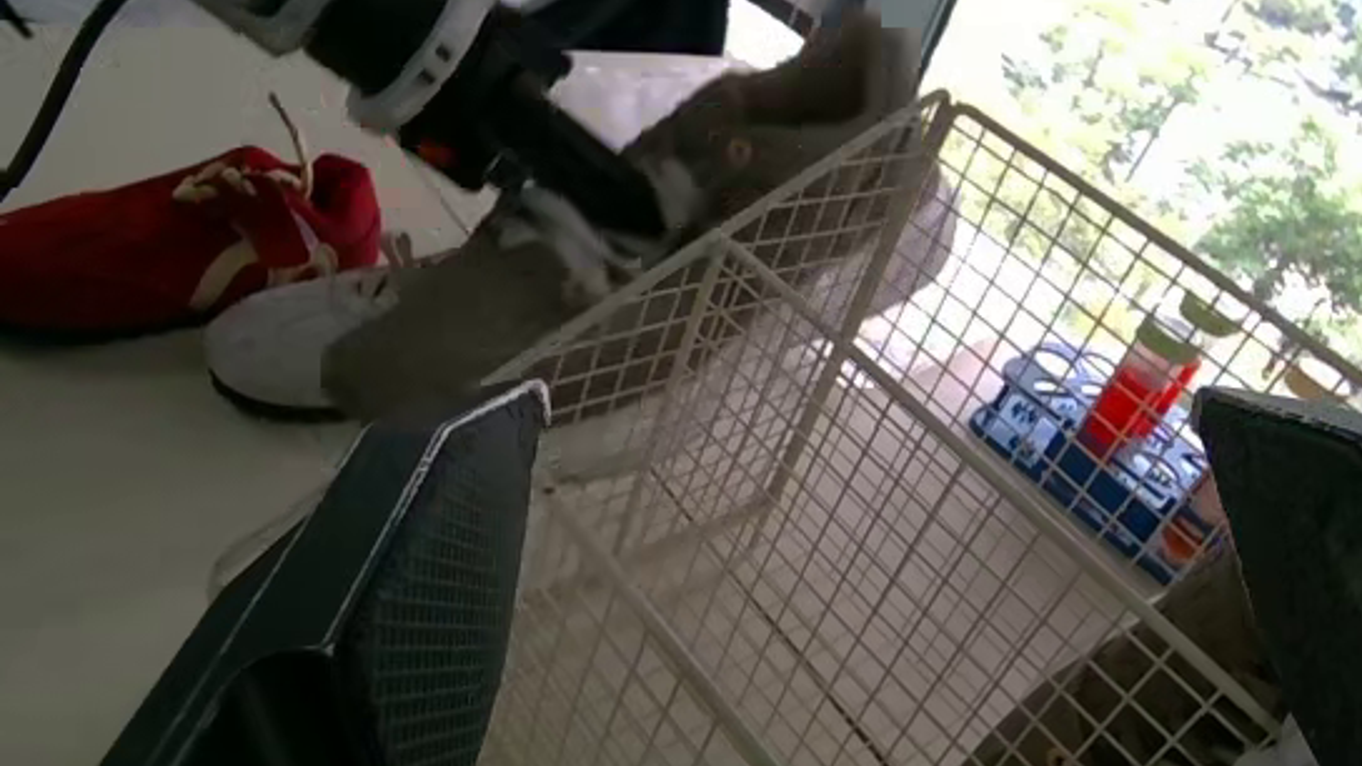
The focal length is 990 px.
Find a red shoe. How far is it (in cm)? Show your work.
Location: (146, 256)
Edge pixels: (166, 177), (204, 319)
Apparent size = sqrt((204 - 166)^2 + (319 - 177)^2) = 147 px
Physical size: about 6.6 cm
Distance = focal length * physical size / apparent size = 990 * 6.6 / 147 = 44.4 cm
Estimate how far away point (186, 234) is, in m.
0.418
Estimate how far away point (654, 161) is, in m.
0.357
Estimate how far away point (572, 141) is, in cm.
34.0
